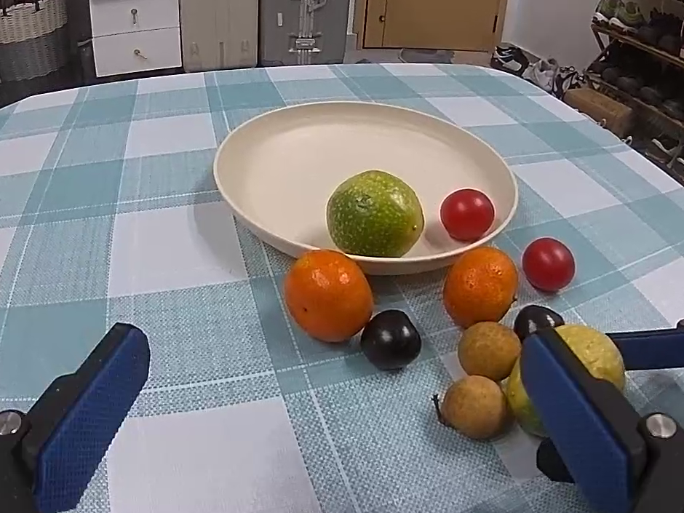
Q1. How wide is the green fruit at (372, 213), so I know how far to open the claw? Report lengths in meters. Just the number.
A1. 0.048

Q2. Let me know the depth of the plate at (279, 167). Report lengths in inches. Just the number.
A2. 12.6

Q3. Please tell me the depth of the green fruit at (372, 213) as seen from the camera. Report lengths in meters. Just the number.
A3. 0.214

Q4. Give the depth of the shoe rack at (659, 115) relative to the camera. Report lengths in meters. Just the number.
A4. 1.332

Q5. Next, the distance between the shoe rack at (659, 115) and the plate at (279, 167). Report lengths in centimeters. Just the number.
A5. 163.9

